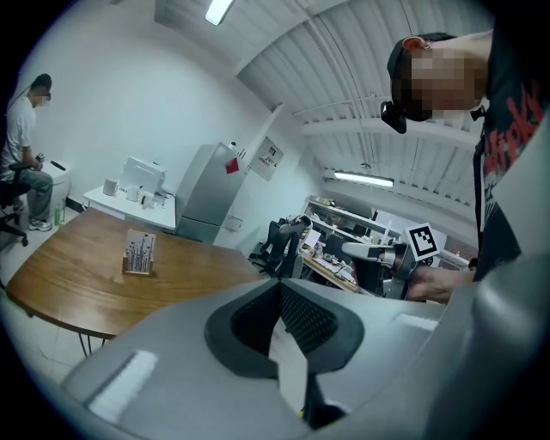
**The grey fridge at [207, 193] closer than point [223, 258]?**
nope

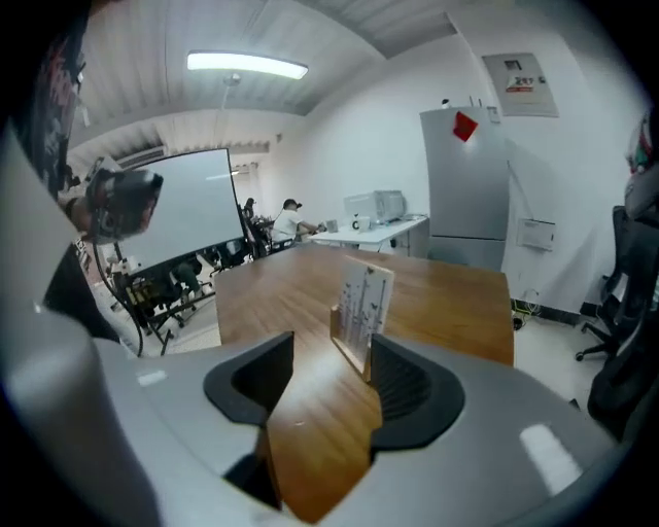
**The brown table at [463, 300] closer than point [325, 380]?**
nope

